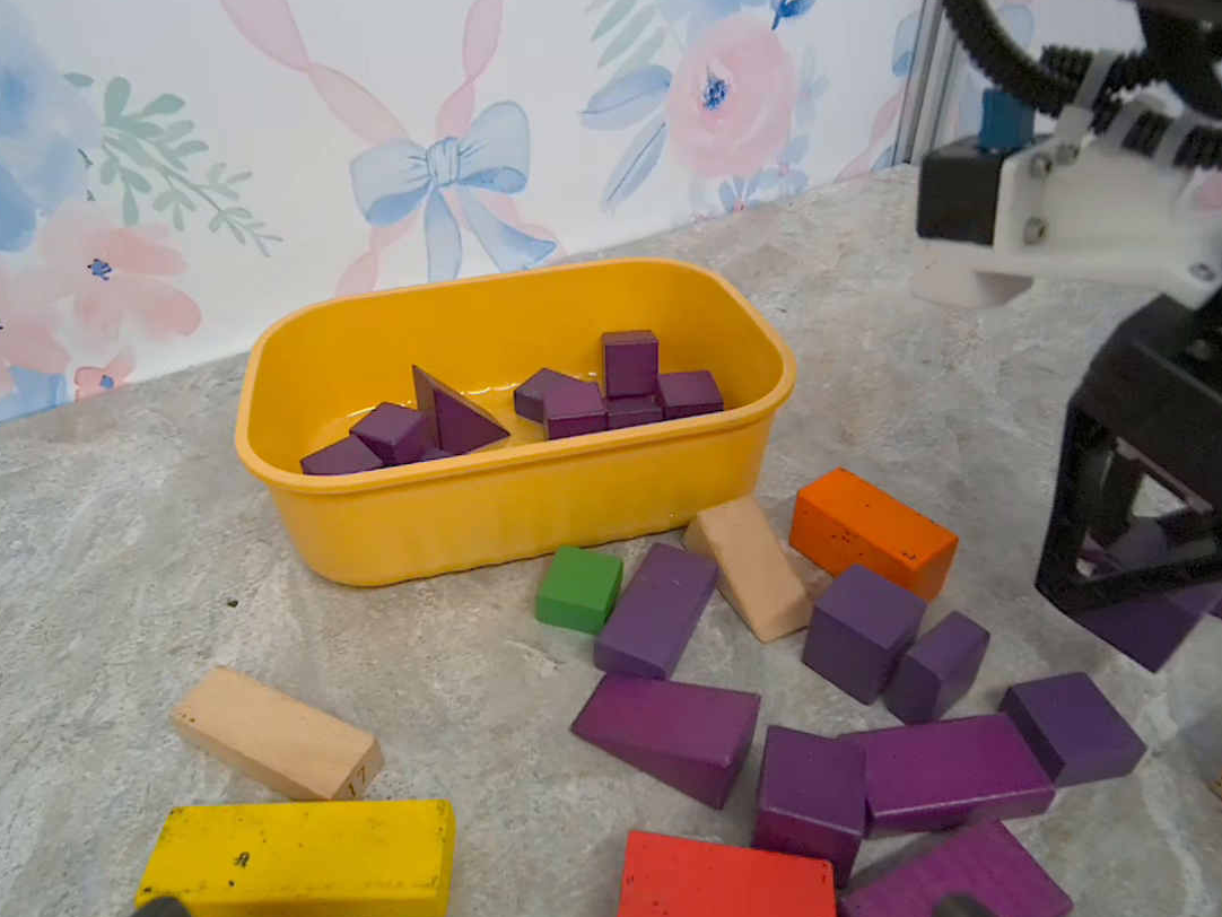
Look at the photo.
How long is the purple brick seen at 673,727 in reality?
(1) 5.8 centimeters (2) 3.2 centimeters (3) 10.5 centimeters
(1) 5.8 centimeters
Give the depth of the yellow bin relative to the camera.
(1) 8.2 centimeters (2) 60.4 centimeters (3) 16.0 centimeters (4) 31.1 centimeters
(4) 31.1 centimeters
